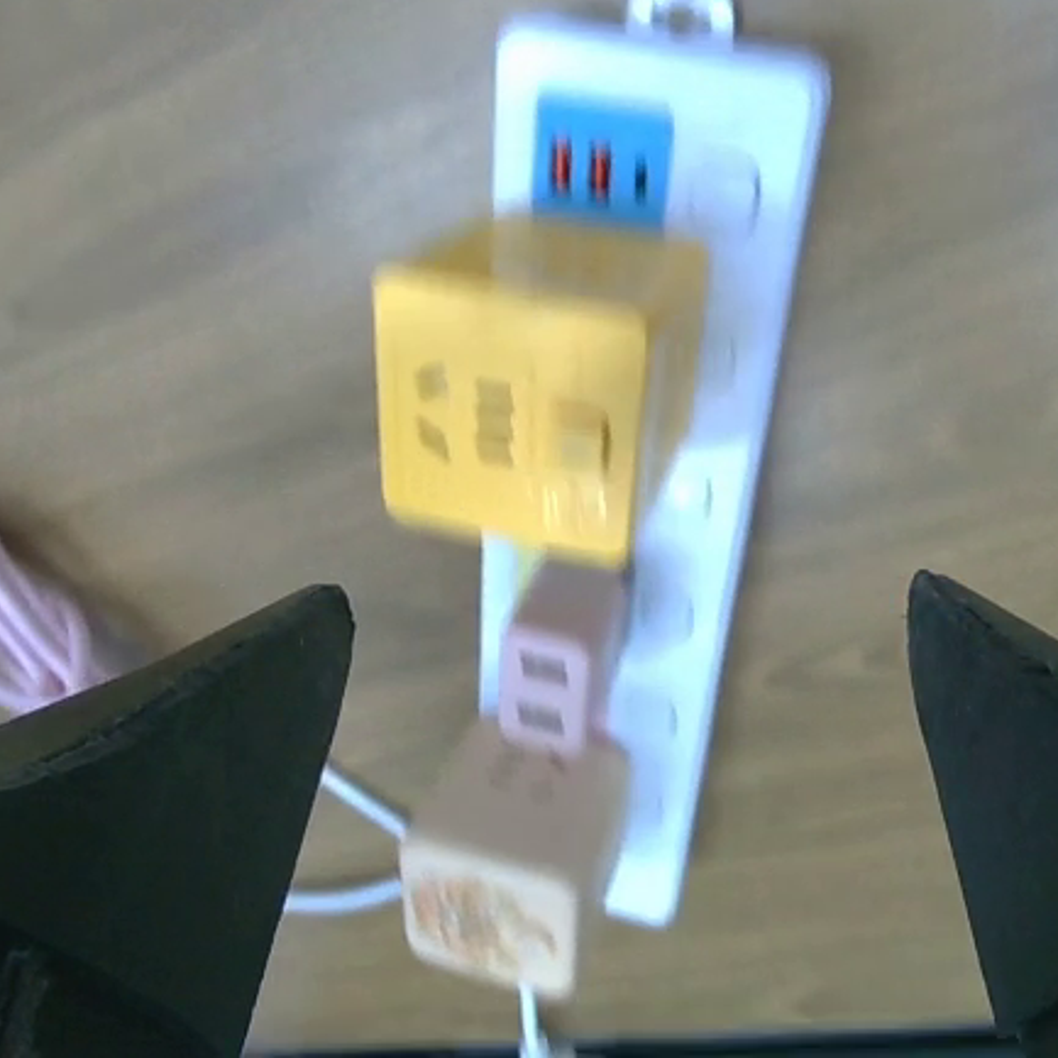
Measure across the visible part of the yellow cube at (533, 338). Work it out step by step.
True span ≈ 7.7 cm
Opposite edges: (506, 535), (551, 218)
Span in the image = √((551 − 506)² + (535 − 218)²) = 320 px
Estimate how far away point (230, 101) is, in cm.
27.5
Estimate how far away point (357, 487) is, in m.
0.328
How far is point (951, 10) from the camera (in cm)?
22.8
